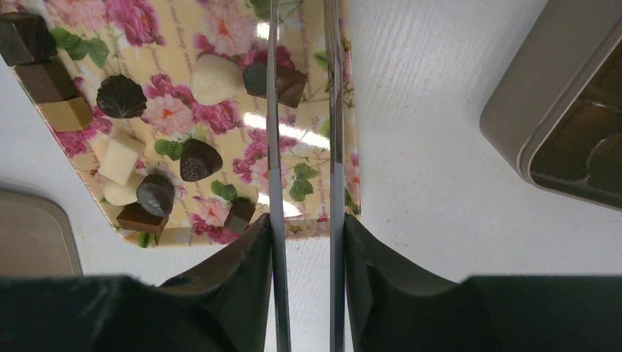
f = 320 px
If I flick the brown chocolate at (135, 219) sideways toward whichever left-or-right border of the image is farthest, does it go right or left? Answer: Right.
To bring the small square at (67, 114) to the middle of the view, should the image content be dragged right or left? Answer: Right.
